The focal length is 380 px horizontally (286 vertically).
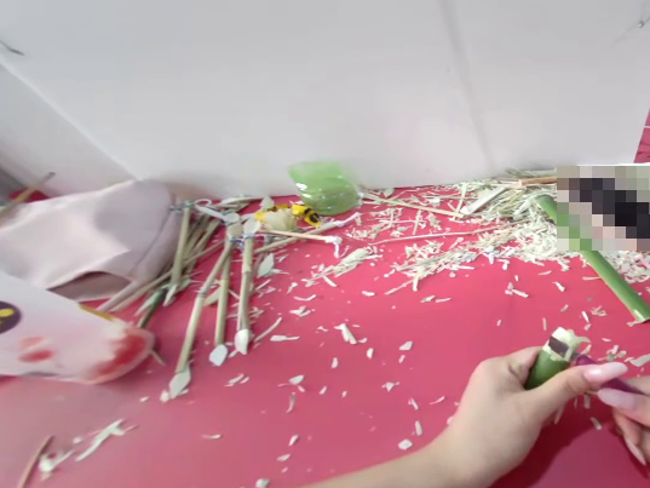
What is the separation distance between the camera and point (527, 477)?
0.690 feet

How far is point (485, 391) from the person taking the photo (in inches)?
8.25

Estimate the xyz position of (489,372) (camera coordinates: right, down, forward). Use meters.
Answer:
(0.090, 0.105, 0.218)

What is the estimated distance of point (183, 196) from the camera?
637 millimetres

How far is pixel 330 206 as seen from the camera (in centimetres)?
56.2

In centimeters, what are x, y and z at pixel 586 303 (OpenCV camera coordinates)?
(21.7, 7.4, 28.8)

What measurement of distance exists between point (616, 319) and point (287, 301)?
0.313m

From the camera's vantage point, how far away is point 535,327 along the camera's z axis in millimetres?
293

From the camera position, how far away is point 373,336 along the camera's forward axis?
1.167 ft

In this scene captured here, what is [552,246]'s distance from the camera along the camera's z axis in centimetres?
35.9

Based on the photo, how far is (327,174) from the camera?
0.543 m

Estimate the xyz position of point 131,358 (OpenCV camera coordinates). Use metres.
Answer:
(-0.137, 0.121, 0.418)

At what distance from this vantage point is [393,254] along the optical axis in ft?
1.457
